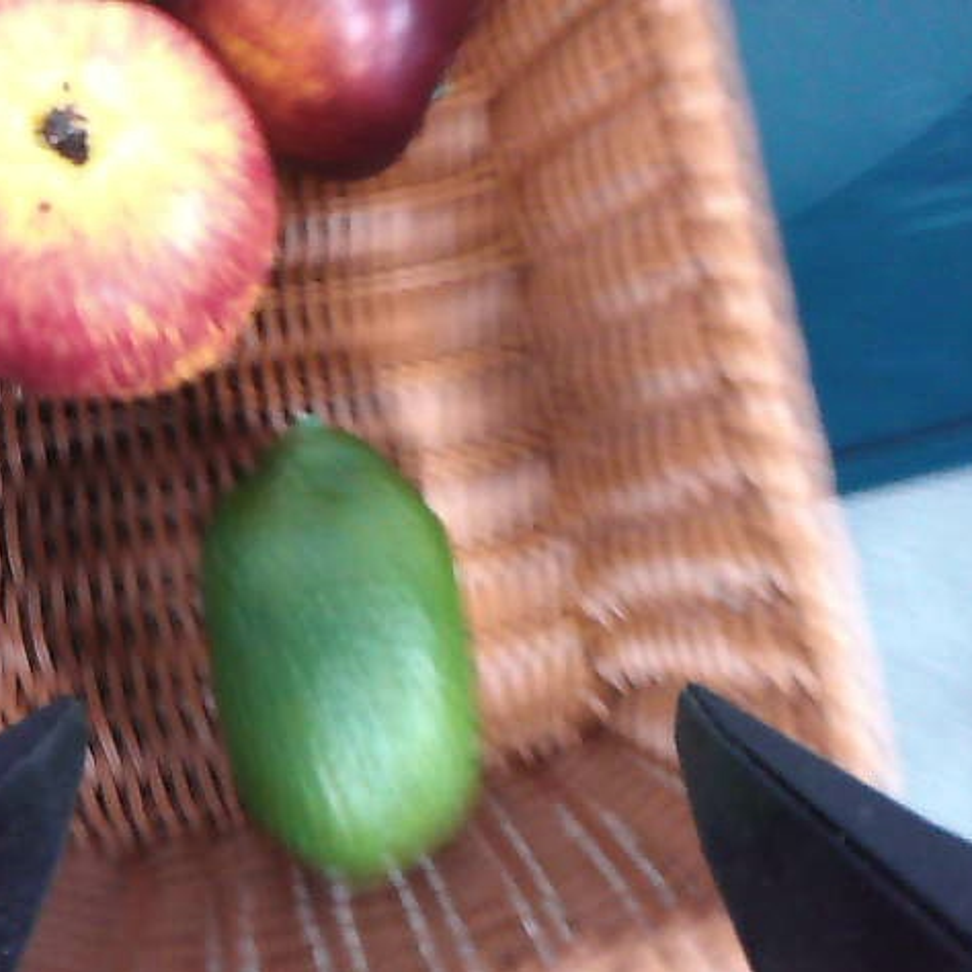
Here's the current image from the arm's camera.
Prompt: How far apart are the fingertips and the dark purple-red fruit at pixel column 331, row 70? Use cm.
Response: approx. 12.4 cm

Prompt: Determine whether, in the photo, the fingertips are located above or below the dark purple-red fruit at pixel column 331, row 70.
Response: below

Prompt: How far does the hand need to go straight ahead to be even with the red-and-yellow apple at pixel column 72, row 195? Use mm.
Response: approx. 53 mm

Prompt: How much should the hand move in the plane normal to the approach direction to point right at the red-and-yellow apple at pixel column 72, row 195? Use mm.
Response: 51 mm to the left; 63 mm up

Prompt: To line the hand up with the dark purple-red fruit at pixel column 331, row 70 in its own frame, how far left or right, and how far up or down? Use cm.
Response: 1.1 cm to the left; 8.4 cm up

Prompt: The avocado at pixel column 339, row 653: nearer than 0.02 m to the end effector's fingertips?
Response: no

